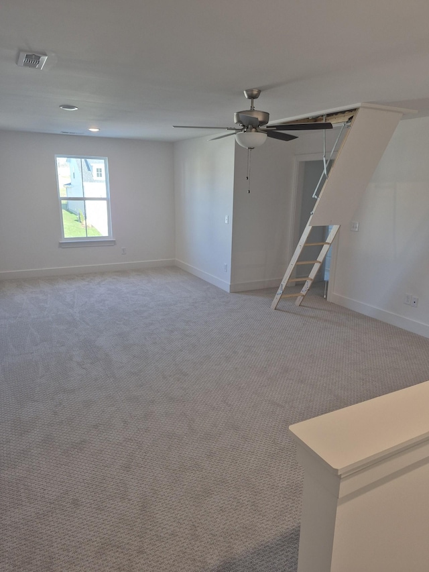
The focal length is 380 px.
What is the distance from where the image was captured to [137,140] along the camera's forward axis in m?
7.08

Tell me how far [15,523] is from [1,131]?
6.07m

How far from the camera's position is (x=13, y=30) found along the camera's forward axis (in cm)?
203

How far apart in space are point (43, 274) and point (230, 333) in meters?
4.18

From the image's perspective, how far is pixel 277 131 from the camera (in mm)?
3461

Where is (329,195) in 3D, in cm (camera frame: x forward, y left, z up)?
(424, -128, 101)

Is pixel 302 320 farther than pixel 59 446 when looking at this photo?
Yes

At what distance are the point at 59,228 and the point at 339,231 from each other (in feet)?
15.7

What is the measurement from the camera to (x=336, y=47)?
2156mm

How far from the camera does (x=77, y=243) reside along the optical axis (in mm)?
7043

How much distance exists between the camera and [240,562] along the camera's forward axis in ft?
5.72

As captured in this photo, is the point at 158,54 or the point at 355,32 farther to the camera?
the point at 158,54

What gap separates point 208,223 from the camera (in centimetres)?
646

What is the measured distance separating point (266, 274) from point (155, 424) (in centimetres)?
395

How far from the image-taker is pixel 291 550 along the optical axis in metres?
1.81

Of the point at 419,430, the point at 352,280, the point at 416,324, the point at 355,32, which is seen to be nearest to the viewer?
the point at 419,430

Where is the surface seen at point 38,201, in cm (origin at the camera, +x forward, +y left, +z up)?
(659, 304, 146)

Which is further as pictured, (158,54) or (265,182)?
(265,182)

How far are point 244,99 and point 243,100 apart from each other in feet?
0.12

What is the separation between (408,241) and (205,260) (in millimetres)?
3327

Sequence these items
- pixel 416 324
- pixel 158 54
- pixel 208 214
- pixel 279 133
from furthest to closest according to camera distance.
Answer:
1. pixel 208 214
2. pixel 416 324
3. pixel 279 133
4. pixel 158 54

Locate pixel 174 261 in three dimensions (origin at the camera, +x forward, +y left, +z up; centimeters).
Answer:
(795, 83, 52)

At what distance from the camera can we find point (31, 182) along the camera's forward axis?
6.49m
